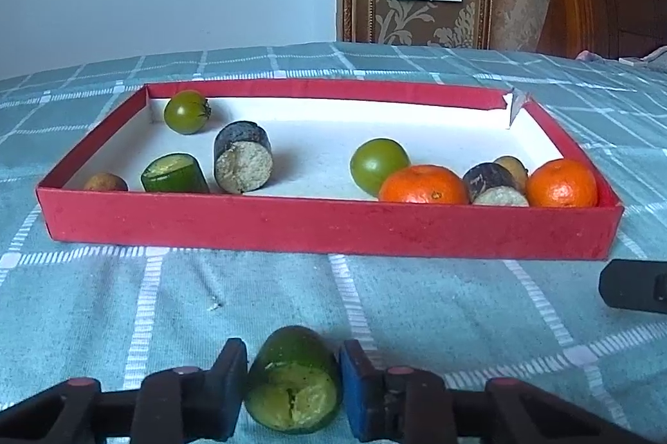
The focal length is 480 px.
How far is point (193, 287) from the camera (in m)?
0.219
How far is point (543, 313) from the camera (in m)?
0.198
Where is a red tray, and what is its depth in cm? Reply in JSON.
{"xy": [313, 120], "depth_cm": 38.2}
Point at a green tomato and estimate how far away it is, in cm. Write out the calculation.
Pixel: (188, 111)
Edges: (173, 130), (201, 93)
Size in pixels = sqrt((201 - 173)**2 + (130 - 93)**2) = 46 px
Real size ~ 3.5 cm
Depth = focal length * real size / size in pixels = 480 * 3.5 / 46 = 36.5 cm
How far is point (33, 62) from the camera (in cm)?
74.6
